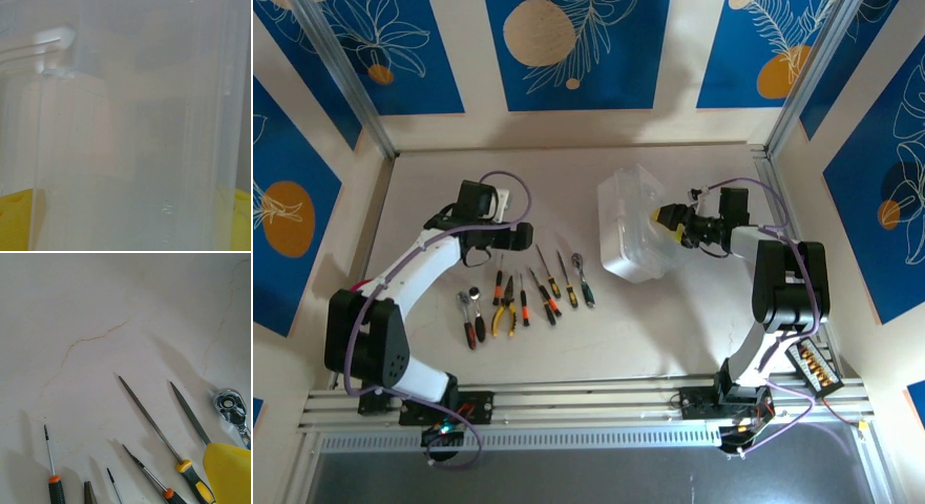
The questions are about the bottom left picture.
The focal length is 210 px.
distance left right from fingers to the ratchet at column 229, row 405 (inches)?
5.5 inches to the right, more or less.
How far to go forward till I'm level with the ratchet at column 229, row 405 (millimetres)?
I'd say 114 millimetres.
